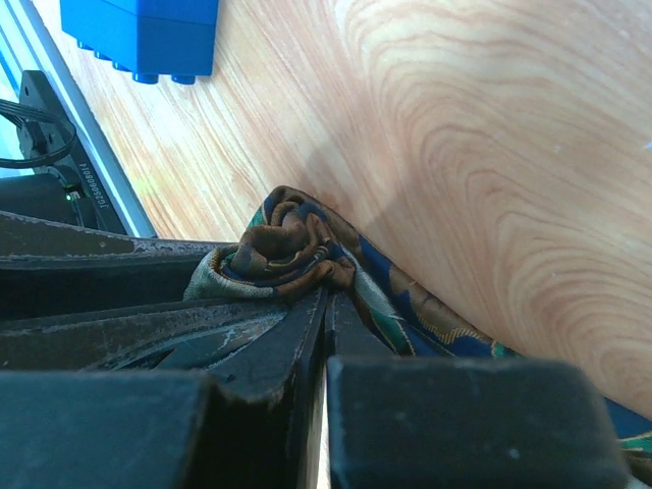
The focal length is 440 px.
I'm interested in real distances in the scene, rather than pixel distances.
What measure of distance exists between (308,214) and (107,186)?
0.604 ft

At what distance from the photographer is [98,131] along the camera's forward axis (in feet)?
0.909

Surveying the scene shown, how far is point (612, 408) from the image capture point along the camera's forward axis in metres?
0.104

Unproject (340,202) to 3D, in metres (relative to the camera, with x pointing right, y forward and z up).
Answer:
(0.005, 0.149, 0.014)

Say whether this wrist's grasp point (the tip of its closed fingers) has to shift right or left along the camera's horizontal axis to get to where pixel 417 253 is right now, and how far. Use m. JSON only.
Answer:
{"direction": "right", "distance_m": 0.027}

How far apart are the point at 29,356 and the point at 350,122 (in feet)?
0.337

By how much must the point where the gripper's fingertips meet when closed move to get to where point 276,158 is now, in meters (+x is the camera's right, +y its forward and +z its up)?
(-0.019, 0.016, 0.050)

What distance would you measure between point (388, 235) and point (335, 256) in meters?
0.018

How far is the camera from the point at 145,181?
0.240 meters

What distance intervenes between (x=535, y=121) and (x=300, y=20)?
8.3 centimetres

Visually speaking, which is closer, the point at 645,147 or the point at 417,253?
the point at 645,147

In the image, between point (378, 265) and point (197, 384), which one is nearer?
point (197, 384)

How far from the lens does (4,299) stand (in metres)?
0.090

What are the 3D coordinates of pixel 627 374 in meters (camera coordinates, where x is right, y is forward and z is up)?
(0.072, 0.101, -0.031)

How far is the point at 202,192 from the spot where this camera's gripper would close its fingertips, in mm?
90

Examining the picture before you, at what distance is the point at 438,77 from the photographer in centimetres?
11.5

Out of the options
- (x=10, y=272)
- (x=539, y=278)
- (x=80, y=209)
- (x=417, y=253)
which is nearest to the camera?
(x=10, y=272)

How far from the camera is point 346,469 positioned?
0.029 m

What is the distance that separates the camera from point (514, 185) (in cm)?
10.8

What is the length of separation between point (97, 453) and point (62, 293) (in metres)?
0.080

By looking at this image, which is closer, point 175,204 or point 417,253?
point 417,253

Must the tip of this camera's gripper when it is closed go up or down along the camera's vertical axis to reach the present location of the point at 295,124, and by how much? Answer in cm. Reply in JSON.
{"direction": "up", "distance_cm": 5.9}

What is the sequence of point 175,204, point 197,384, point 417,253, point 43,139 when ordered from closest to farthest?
point 197,384 → point 417,253 → point 175,204 → point 43,139

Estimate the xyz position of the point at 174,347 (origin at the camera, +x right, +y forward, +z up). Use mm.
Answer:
(-34, 101, -24)

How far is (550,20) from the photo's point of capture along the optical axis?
0.094m

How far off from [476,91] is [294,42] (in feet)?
0.219

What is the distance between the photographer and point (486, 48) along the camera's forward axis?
105 mm
